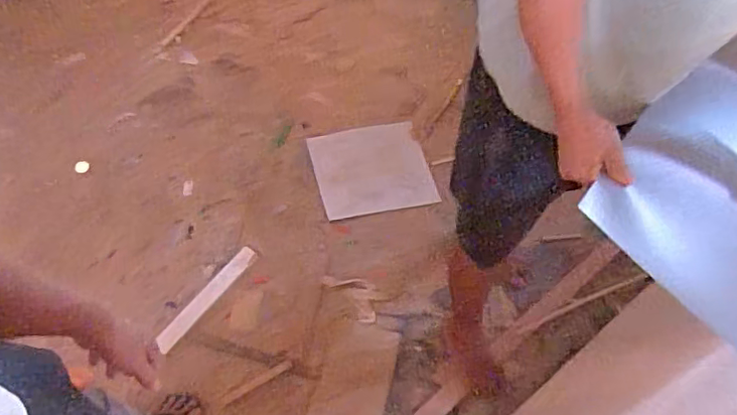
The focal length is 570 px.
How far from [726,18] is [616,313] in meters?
0.961

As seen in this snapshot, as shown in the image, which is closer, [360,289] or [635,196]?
[635,196]

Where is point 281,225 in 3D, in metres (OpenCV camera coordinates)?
(-0.259, 0.052, 1.652)

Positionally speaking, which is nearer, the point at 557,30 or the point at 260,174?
the point at 557,30

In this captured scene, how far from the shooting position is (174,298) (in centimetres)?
153.0

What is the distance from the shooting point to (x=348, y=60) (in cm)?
182.3

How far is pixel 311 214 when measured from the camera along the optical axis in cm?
167.2

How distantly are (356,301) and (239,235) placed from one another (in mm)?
399

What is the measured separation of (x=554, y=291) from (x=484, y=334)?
23.2 cm

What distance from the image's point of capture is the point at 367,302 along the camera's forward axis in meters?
1.543

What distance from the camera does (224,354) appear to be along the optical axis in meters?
1.457

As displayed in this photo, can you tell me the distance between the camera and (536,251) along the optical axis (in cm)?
161.1

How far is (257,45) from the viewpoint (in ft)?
6.179

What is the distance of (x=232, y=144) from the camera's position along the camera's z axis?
1781 millimetres

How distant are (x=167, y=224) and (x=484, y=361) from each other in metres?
0.964

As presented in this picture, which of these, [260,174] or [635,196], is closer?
[635,196]

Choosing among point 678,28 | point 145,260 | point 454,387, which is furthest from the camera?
point 145,260

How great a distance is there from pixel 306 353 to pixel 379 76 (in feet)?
2.870

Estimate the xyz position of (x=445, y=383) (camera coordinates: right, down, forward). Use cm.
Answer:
(19.2, 44.3, 142.3)

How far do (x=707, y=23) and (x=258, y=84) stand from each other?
1318mm

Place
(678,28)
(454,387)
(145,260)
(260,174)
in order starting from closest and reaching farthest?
(678,28) < (454,387) < (145,260) < (260,174)

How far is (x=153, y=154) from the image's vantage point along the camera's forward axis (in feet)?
5.502

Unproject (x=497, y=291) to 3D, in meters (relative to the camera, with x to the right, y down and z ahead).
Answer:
(0.349, 0.230, 1.560)
